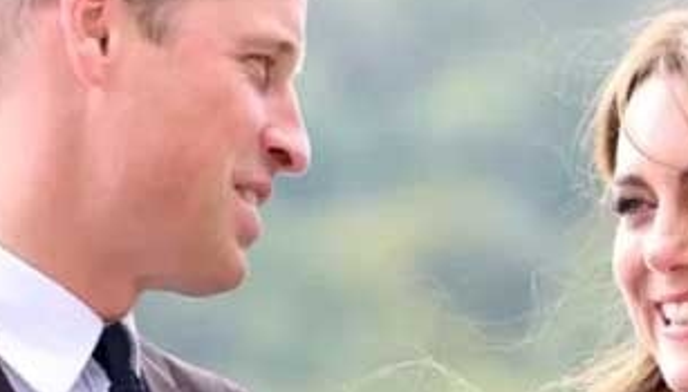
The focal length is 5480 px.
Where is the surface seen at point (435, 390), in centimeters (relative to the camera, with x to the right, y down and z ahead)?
(10, 22, 605)

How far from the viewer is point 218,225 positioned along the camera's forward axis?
4.57 metres

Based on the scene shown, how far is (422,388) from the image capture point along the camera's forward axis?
607 cm

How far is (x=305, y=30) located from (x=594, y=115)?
129cm

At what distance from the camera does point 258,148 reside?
15.1 feet

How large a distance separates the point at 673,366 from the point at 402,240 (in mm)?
23909

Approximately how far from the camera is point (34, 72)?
174 inches

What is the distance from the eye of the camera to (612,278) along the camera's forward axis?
243 inches

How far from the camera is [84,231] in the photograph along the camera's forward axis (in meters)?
4.44

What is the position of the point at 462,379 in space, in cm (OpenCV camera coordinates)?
(13, 20, 598)

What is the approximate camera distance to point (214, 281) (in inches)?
181

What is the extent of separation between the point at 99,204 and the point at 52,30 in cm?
15

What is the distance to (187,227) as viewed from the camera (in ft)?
14.8

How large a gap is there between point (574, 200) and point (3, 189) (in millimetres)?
2162

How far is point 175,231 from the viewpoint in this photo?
4515 millimetres

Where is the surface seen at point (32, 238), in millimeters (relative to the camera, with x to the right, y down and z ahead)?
(-252, 34, 4427)
